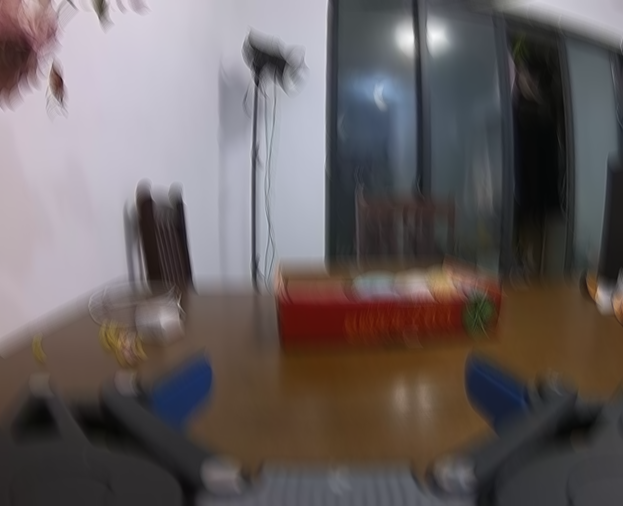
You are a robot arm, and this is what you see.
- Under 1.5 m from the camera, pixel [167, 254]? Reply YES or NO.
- YES
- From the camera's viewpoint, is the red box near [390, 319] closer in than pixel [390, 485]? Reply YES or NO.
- NO
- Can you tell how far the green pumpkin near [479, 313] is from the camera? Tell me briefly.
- I'd estimate 0.53 m.
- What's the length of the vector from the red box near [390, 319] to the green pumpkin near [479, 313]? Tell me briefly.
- I get 0.14 m.
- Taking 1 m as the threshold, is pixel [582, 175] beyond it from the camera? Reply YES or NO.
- YES
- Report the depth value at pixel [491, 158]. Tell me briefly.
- Maybe 2.31 m.
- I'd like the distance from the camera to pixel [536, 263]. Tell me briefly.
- It's roughly 2.59 m from the lens.
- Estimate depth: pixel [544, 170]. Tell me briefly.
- It's about 2.42 m away.
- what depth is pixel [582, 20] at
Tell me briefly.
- About 2.06 m.
